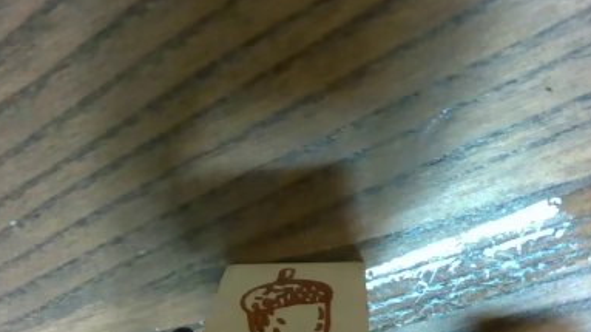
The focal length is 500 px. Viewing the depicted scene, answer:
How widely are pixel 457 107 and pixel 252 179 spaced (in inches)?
1.65

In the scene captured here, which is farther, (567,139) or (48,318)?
(48,318)

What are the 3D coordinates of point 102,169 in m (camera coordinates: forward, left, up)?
(0.103, 0.040, -0.001)

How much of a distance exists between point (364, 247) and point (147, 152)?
49 mm

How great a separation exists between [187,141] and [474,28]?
0.185ft

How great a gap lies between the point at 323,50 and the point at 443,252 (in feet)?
0.16

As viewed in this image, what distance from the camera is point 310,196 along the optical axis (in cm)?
10.2

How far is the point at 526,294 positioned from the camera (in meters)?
0.11

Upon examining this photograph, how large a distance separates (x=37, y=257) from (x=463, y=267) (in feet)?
0.32

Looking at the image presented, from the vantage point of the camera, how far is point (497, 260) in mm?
105

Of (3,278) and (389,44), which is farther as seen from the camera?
(3,278)

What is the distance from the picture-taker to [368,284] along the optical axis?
0.365 feet

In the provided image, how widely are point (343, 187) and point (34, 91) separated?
63mm

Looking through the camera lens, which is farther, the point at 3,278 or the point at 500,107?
the point at 3,278

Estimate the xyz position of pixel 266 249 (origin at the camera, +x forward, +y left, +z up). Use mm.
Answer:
(109, 6, -18)

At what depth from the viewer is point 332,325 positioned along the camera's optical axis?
9.2 centimetres

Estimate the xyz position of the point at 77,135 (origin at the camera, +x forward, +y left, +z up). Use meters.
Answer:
(0.100, 0.044, 0.006)

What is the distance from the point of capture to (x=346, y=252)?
10.7cm

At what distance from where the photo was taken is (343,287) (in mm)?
101

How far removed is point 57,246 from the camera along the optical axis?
11.4cm

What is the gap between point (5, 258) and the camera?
11.7cm
